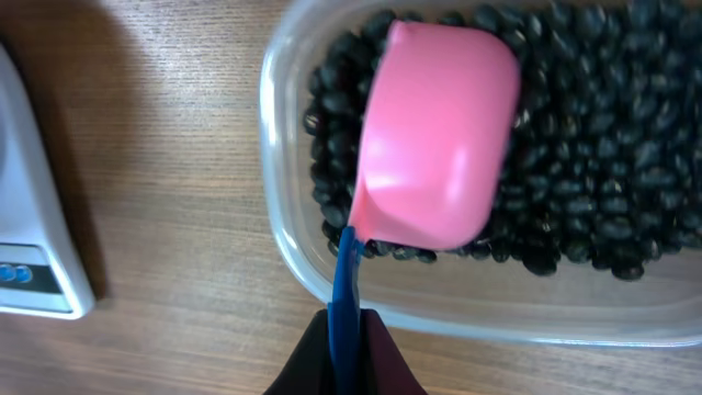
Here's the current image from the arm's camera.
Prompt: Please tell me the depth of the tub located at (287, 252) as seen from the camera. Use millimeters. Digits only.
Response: 124

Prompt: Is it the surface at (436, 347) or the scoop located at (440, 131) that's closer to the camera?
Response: scoop located at (440, 131)

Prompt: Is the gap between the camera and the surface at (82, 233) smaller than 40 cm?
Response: Yes.

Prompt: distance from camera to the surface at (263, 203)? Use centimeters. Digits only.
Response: 20.5

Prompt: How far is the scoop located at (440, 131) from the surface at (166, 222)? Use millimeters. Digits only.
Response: 185

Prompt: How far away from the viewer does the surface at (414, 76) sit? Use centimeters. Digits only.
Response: 11.2

